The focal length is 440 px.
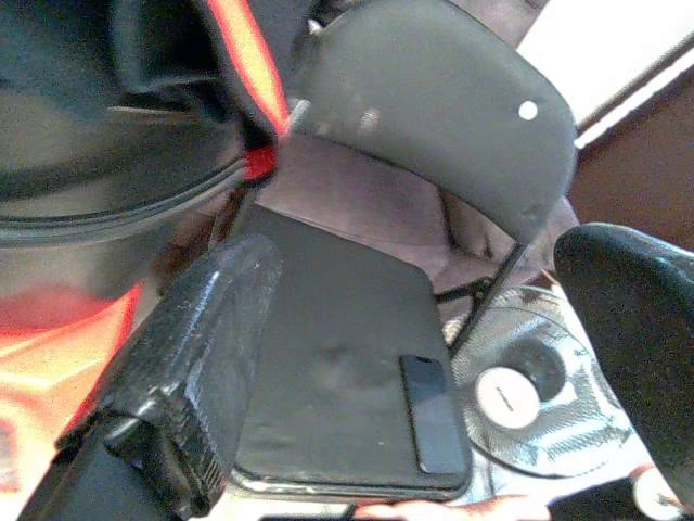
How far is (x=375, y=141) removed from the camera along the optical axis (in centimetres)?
54.4

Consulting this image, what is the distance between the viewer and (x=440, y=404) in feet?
2.11

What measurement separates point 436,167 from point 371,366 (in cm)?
28.8

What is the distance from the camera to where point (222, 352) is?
0.07 meters

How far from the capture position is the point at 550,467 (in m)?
0.77

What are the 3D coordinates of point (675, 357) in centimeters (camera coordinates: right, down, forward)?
(5.2, 1.6, 7.0)

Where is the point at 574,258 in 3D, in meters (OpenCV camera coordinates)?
(0.050, 0.001, 0.097)

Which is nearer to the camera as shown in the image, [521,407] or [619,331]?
[619,331]

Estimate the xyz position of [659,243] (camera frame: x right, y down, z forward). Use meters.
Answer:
(0.056, -0.002, 0.079)

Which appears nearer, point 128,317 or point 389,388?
point 128,317

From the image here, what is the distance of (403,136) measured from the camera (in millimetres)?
552

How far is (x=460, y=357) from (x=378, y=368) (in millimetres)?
264

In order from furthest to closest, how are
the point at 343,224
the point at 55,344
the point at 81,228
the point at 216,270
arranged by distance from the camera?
the point at 343,224
the point at 55,344
the point at 81,228
the point at 216,270

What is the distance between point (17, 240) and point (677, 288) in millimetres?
251

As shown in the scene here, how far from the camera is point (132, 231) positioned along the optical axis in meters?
0.25

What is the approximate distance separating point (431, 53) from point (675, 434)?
1.667ft

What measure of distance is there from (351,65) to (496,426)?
0.66 metres

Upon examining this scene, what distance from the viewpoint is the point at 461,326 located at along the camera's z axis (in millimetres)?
781

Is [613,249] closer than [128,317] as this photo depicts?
Yes

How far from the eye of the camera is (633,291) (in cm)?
7.7

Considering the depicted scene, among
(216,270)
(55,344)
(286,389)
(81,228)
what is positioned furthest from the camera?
(286,389)

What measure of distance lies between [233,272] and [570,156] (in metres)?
0.67

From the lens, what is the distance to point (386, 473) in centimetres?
53.4
